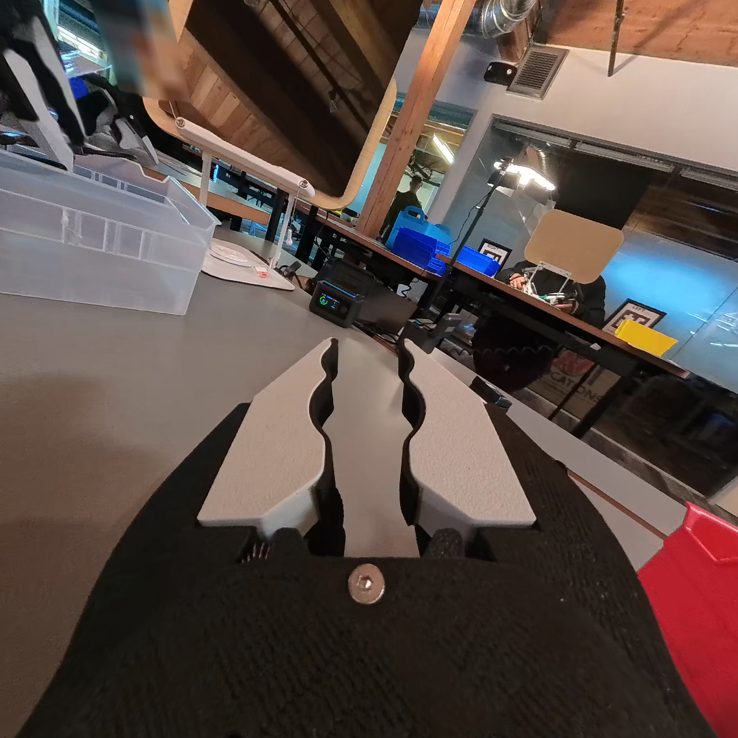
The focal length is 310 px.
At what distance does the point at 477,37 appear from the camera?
10.936 feet

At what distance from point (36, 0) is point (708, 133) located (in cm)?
421.9

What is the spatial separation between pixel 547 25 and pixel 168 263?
15.174 ft

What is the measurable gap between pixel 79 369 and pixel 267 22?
1.862ft

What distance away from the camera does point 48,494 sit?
13.7cm

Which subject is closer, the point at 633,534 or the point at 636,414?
the point at 633,534

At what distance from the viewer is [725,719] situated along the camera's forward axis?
116 millimetres

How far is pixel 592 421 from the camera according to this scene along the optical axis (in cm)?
169.3

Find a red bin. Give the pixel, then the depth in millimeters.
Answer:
[698,599], 140 millimeters

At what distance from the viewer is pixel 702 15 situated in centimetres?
245.5

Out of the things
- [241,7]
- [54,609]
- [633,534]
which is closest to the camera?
[54,609]

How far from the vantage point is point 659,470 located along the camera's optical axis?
10.069 ft

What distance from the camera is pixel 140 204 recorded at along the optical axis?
24.1 centimetres

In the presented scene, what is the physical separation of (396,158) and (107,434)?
316.8cm

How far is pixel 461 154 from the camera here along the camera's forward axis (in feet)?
11.974

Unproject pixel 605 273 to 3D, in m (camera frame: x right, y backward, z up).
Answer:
(2.377, -3.116, 0.961)

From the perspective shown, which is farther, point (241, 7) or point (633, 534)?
point (241, 7)

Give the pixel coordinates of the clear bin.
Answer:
(100, 255)

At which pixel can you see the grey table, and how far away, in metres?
[120, 379], 0.211 metres

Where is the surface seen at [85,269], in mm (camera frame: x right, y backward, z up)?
(-228, -249, 80)
